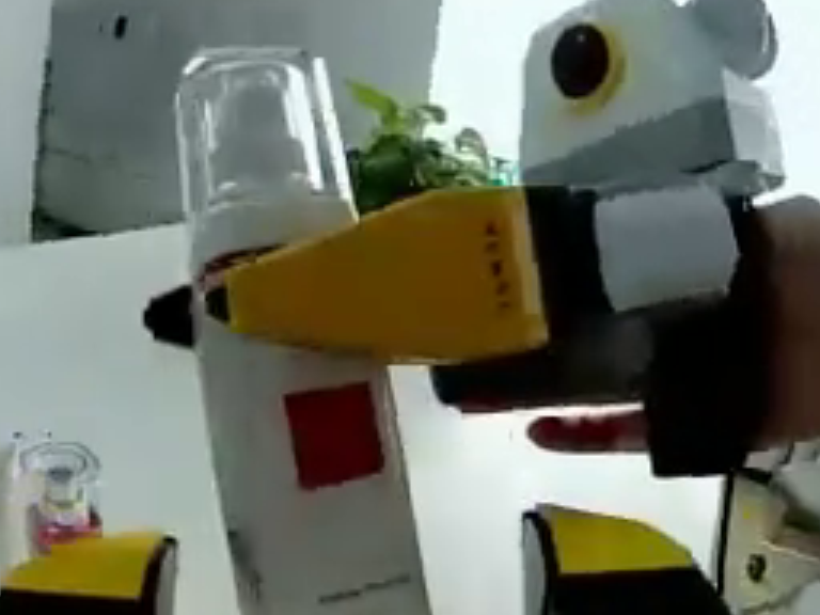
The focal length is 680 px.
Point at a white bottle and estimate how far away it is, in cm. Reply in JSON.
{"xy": [302, 427], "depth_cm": 9.6}
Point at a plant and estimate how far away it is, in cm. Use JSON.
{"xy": [405, 161], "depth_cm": 102.6}
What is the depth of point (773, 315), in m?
0.154
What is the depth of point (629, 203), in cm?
11.4
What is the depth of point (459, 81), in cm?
259.7
